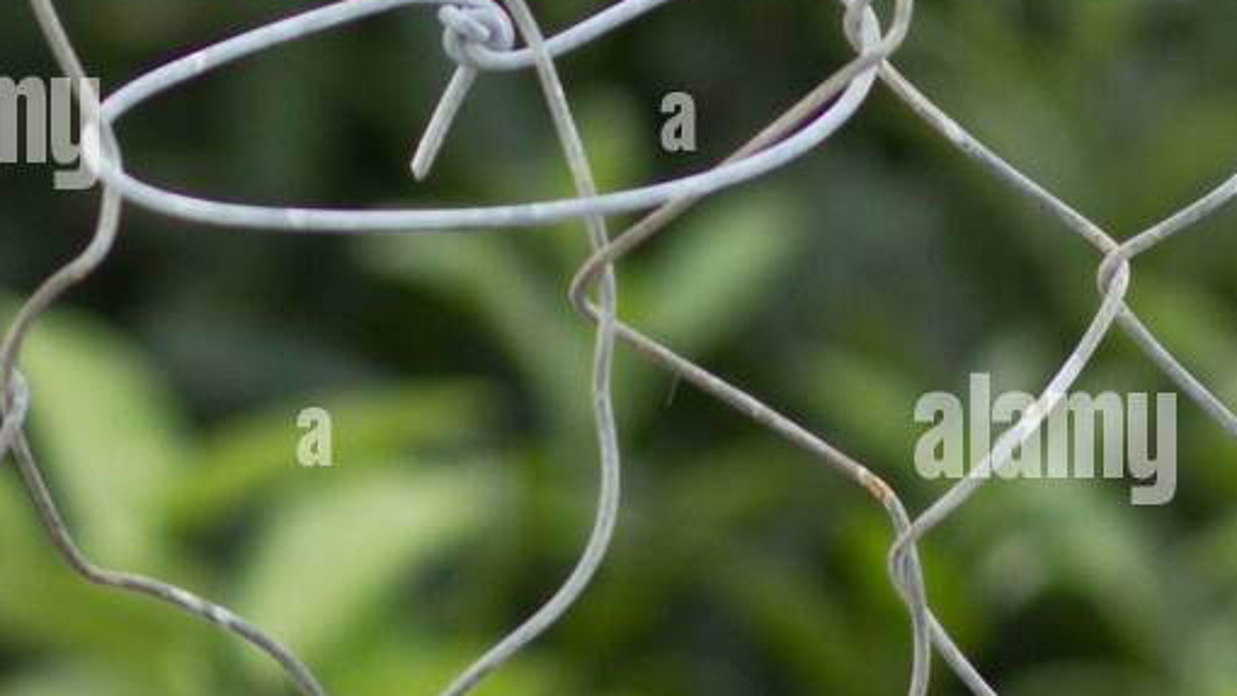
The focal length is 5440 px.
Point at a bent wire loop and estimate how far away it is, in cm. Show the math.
Location: (469, 59)
Endpoints: (86, 149), (879, 54)
Size in pixels = √((879 − 86)² + (149 − 54)²) = 799 px
True size ≈ 11.7 cm
Depth = focal length × true size / size in pixels = 5440 × 11.7 / 799 = 79.7 cm
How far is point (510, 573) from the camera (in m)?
1.259
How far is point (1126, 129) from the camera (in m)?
1.355
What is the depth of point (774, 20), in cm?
139.1
